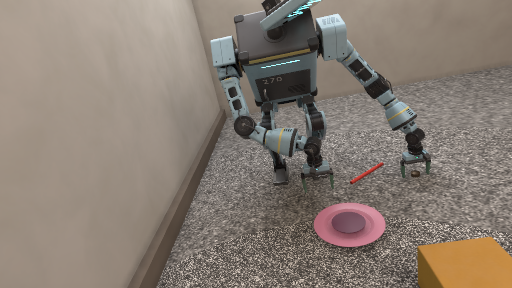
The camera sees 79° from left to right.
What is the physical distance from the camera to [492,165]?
1547 millimetres

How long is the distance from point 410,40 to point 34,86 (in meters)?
3.026

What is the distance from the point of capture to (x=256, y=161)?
84.90 inches

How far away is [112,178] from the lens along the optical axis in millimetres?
1178

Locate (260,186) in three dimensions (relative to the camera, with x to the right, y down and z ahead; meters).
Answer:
(0.027, 0.251, 1.830)

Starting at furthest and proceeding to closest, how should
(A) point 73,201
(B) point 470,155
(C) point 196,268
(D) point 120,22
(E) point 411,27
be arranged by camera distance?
(E) point 411,27
(B) point 470,155
(D) point 120,22
(C) point 196,268
(A) point 73,201

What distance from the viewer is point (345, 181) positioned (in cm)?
169.0

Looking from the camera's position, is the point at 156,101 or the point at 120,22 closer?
the point at 120,22

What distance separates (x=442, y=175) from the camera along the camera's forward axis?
5.106 feet

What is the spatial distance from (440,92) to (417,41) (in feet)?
1.927

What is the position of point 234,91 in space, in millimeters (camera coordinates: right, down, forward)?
(-98, -240, 1416)

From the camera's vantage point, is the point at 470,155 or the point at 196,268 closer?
the point at 196,268

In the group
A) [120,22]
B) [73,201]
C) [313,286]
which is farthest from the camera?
[120,22]

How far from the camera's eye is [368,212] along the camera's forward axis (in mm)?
1390

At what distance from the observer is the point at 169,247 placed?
1439 millimetres

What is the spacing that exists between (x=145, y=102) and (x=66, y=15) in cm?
55.2

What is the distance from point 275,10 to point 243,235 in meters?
0.984

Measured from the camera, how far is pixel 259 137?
4.423ft

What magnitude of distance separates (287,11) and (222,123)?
6.497 ft

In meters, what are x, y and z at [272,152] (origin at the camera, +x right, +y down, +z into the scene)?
(0.091, 0.047, 1.716)

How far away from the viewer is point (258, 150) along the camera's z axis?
232.6 cm

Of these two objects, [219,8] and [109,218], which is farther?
[219,8]

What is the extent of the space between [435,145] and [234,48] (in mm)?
1323
